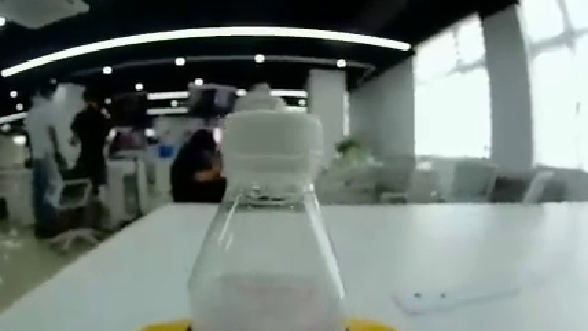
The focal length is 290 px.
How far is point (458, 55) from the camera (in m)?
2.694
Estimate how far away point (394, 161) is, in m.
2.683
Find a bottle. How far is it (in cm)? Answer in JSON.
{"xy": [267, 289], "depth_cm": 7.8}
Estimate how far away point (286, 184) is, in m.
0.091
